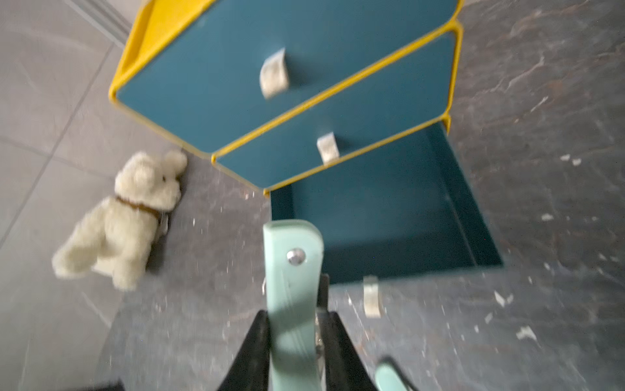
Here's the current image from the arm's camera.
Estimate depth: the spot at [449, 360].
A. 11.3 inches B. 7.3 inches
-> B.
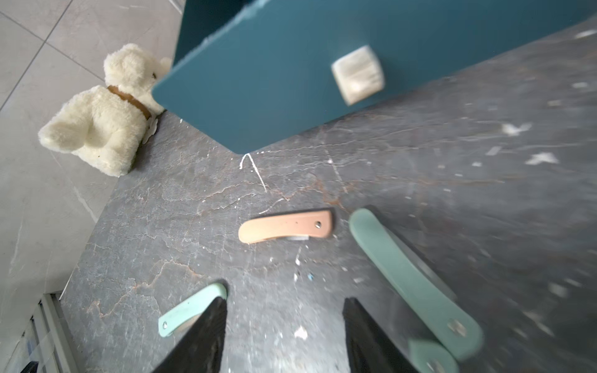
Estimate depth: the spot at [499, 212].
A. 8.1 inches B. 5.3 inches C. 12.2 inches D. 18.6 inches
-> B.
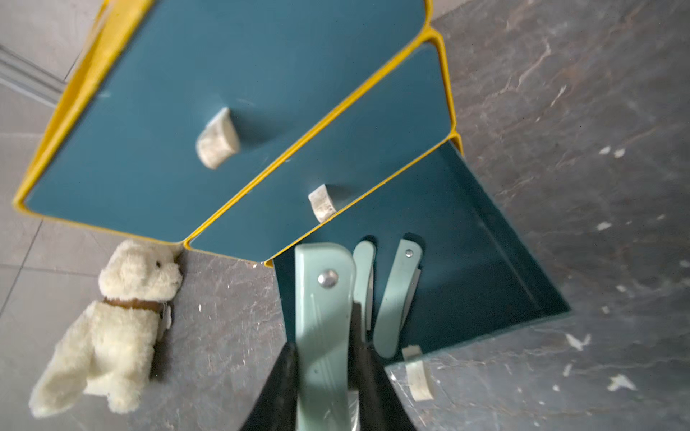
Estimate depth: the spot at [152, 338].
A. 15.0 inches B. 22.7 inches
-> A.
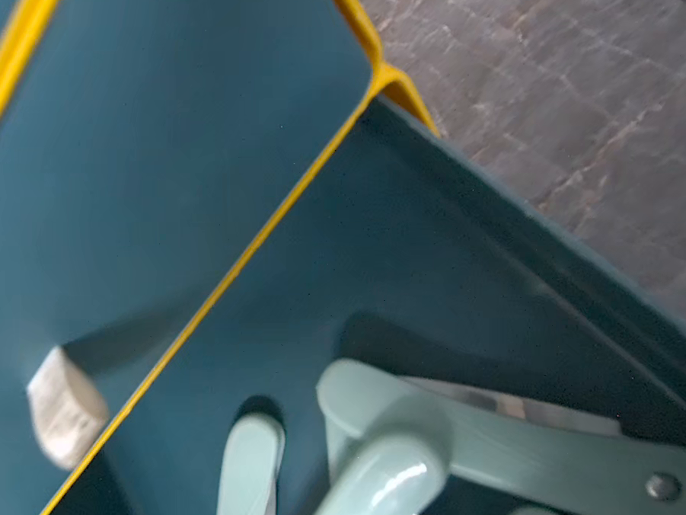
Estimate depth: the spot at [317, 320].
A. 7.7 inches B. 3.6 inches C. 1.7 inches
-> A.
